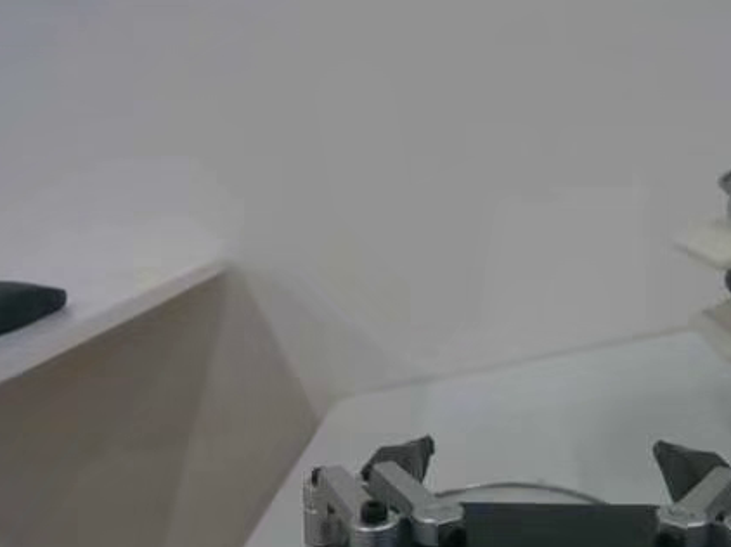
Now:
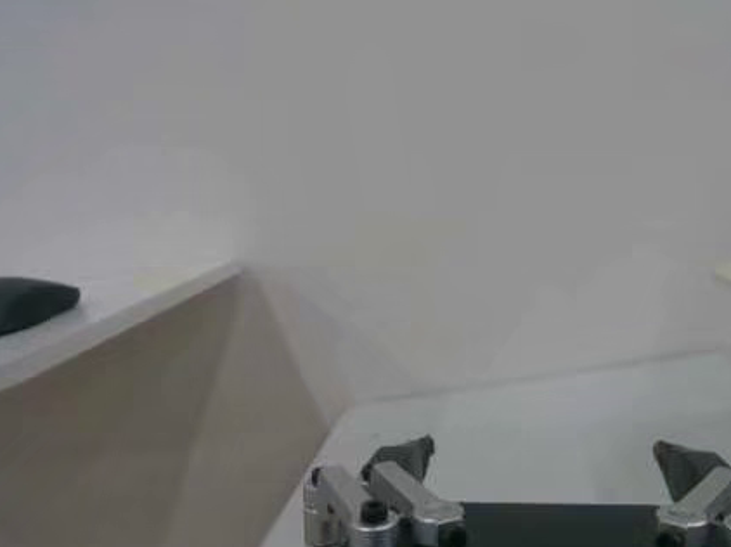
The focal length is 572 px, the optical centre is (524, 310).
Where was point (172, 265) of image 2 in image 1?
[158, 266]
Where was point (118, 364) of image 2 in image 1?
[110, 366]
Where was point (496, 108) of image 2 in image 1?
[467, 97]
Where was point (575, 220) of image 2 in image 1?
[551, 205]
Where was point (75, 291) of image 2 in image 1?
[61, 293]
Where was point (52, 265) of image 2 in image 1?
[40, 272]
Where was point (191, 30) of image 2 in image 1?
[163, 33]
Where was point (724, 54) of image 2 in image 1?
[689, 34]
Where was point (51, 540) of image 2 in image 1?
[54, 543]
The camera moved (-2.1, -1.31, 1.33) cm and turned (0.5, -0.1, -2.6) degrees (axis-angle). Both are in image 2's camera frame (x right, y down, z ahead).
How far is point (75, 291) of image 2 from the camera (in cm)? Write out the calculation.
Match in image 1: (61, 293)
Lens distortion: small
Corrected for the turn = (61, 293) rotated by (-0.5, 0.1, 2.6) degrees = (64, 277)
Disparity in y = 277 - 291 = -14 px
Pixels from centre = 277 - 310 = -33 px
Depth = (focal length · move down - pixels from centre · move ahead) / disparity = (572 · (-1.31) - (-33) · 1.33) / (-14) = (-749.32 - (-43.89)) / (-14) = -705.43 / (-14) = 50.4 cm
